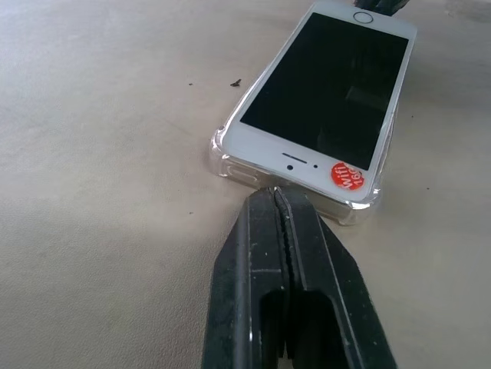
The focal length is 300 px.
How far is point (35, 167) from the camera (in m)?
0.102
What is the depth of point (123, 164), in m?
0.105
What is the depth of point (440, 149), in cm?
12.5
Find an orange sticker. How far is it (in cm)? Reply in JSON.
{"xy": [349, 175], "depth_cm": 10.1}
